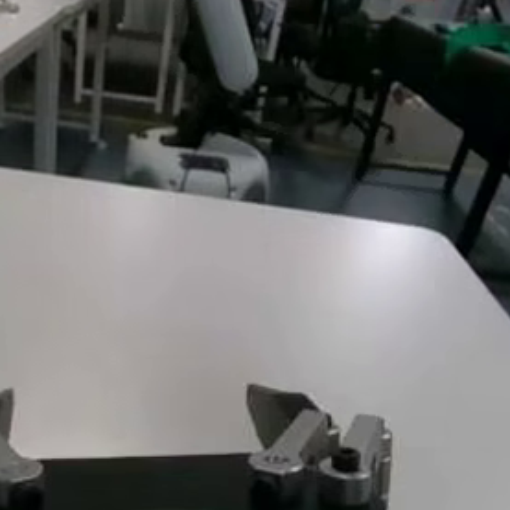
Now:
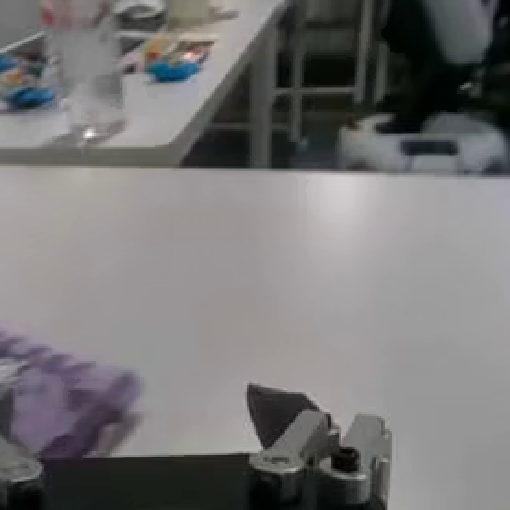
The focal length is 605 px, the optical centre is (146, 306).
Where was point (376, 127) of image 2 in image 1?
[161, 139]
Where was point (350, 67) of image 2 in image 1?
[153, 78]
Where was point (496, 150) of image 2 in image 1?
[260, 172]
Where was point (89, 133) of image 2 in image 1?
out of view
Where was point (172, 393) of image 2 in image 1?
out of view
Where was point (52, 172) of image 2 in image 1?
out of view
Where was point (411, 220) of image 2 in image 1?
[70, 219]
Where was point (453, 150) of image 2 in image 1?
[224, 168]
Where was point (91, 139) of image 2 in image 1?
out of view
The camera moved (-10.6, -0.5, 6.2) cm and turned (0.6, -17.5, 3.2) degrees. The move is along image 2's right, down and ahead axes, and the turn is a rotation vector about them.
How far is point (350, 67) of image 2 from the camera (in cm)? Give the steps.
Same point in image 1: (153, 78)
Lens distortion: small
With the camera's turn undone = (153, 78) rotated by (-0.6, 17.5, -3.2) degrees = (330, 69)
Shift in x = 330 - 350 = -20 px
Pixels from centre = 330 - 146 = 184 px
Depth = (focal length · move right - pixels from centre · move ahead) / shift = (605 · (-10.6) - 184 · 6.2) / (-20) = (-6413 - 1140.8) / (-20) = -7553.8 / (-20) = 377.7 cm
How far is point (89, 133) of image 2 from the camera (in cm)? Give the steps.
Same point in image 1: out of view, so can't triangulate
Estimated depth ≈ 68.5 cm
